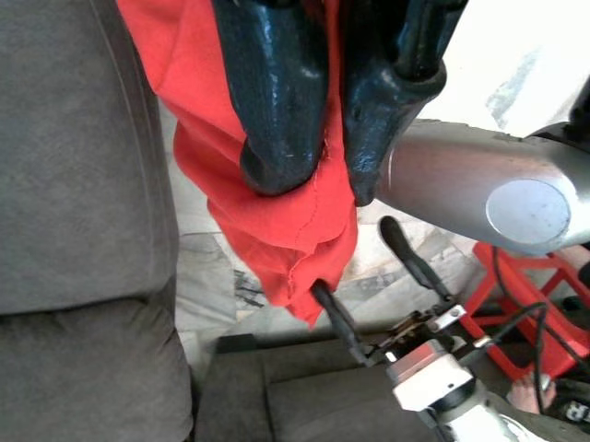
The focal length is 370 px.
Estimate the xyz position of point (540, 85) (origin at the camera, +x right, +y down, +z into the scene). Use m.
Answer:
(0.642, -0.353, 0.956)

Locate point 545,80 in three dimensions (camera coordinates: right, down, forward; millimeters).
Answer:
(650, -363, 951)

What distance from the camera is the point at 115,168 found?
42.8cm

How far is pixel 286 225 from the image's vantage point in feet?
0.277

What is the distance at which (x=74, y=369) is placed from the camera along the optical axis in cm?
47.7

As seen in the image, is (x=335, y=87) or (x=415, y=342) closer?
(x=335, y=87)

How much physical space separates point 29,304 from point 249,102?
571mm

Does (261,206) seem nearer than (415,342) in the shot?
Yes

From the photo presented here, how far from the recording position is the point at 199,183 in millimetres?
128

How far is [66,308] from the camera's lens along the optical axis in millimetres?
511

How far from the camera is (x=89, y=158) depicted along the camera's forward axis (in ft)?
1.315

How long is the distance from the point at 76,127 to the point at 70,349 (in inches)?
11.72

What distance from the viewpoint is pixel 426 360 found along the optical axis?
258 mm

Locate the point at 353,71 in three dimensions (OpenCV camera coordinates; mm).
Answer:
(9, -25, 61)

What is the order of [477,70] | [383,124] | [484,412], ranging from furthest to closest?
[477,70]
[484,412]
[383,124]

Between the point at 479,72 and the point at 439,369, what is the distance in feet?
2.858

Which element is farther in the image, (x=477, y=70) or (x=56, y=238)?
(x=477, y=70)

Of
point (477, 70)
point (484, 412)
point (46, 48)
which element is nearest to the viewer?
point (484, 412)

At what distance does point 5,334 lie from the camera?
0.479 m

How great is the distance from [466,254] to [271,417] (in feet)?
2.909

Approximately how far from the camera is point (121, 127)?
0.416 m

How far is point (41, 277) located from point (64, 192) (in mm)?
134

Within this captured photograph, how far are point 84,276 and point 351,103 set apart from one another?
52.2cm
